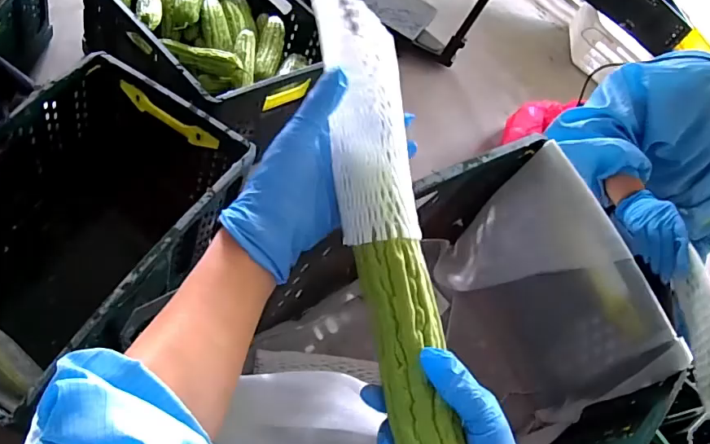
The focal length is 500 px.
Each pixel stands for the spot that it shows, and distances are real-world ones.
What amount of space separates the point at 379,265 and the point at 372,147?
0.297 feet

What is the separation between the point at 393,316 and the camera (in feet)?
1.13

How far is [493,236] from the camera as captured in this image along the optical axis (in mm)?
703

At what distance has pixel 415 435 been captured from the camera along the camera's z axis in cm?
30.8

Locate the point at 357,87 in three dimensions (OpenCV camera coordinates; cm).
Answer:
(0.4, -10.7, 38.8)

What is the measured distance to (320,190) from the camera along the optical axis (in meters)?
0.38

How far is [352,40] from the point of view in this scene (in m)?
0.39

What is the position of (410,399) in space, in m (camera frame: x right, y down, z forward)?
(0.039, 0.117, 0.320)

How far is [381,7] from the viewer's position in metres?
1.56

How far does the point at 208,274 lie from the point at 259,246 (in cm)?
4.1

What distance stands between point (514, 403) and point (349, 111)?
0.64m

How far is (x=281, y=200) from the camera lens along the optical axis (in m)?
0.36

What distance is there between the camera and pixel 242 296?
328 mm

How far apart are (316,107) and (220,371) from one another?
19.9 cm

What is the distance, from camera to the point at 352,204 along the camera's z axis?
1.221 feet

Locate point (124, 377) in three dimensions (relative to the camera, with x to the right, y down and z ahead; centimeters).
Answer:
(-13.3, 8.6, 25.7)
